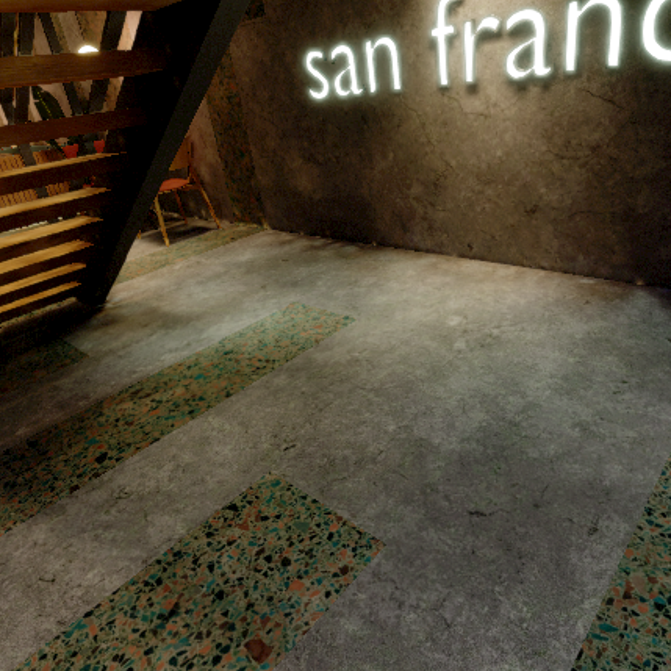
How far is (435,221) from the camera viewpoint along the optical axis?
3.22m

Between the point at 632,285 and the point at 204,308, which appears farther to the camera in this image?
the point at 204,308

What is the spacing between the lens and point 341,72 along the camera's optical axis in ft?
10.5

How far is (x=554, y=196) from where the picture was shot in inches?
103

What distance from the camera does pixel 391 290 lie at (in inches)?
114

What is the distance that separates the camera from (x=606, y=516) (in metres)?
1.33

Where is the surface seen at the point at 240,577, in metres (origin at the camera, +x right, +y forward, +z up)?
(-0.25, 1.36, -0.63)

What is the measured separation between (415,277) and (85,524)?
6.90 ft

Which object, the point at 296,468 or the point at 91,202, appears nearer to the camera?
the point at 296,468

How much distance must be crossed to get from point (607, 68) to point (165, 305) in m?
2.73

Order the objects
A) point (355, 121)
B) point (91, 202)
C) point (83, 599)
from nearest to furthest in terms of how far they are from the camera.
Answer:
point (83, 599)
point (91, 202)
point (355, 121)

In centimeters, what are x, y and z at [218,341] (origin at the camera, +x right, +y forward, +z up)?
(-60, 264, -3)

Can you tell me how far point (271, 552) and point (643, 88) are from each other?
2.41m

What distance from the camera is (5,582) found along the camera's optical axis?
1480 mm

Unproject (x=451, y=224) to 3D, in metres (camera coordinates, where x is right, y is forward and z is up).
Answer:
(0.75, 3.15, 0.72)

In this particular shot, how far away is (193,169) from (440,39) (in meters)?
2.68

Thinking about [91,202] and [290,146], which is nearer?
[91,202]

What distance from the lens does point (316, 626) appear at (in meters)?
1.21

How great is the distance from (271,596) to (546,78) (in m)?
2.52

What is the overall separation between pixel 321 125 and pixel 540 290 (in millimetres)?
1984

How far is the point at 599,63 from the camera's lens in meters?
2.20

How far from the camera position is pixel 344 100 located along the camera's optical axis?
3.32 metres

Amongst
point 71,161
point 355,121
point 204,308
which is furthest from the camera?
point 355,121
